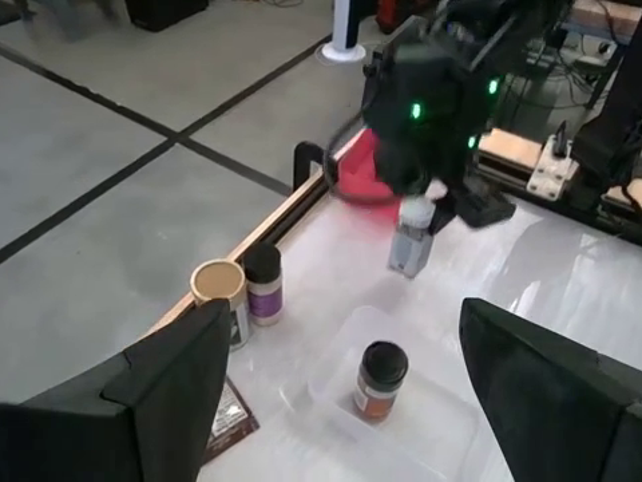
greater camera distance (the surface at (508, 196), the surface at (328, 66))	the surface at (328, 66)
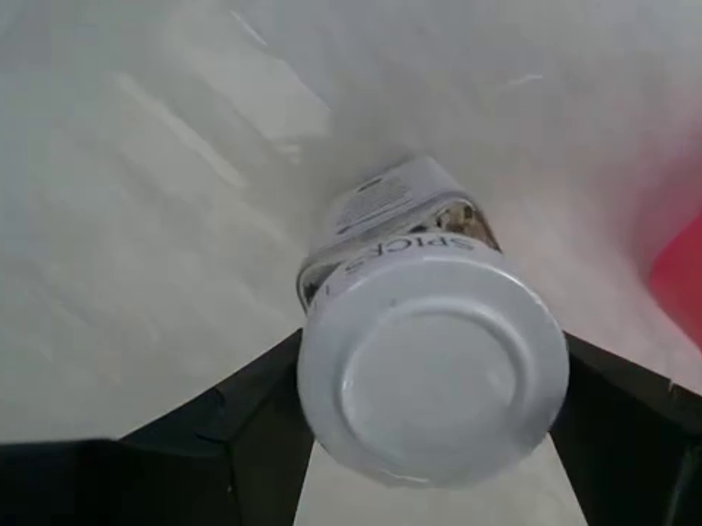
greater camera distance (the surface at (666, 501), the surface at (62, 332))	the surface at (62, 332)
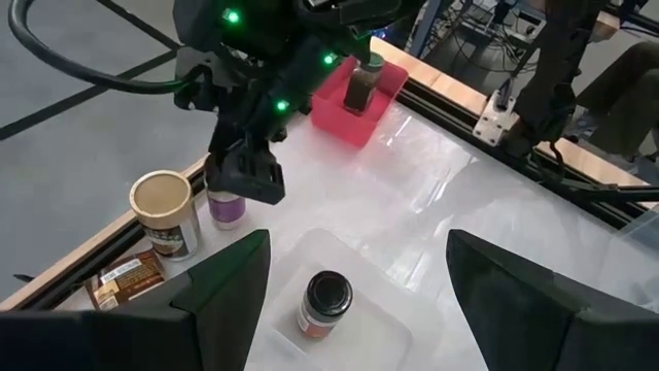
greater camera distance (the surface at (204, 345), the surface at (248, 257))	the surface at (248, 257)
